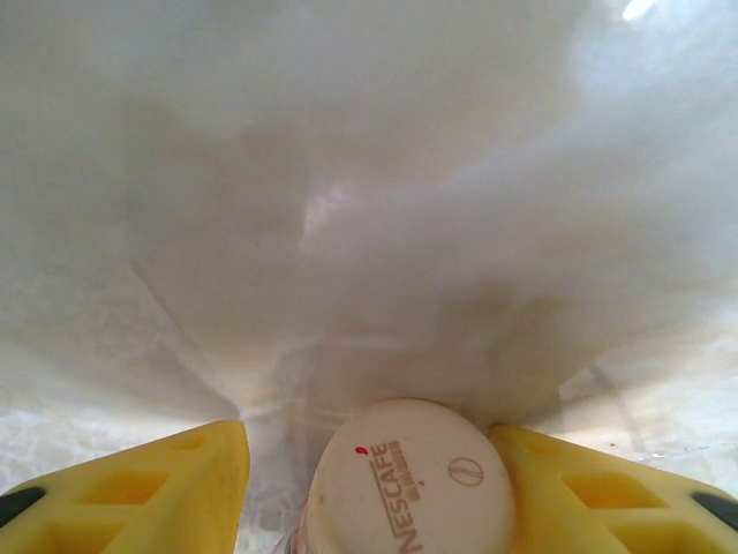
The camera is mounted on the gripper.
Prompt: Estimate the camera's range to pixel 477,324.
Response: 6.4 cm.

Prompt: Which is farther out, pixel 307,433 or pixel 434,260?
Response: Pixel 307,433.

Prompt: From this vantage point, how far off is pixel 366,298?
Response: 6.1 cm.

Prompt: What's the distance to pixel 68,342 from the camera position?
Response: 7.7 cm.

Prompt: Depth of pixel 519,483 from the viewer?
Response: 7.3 cm.

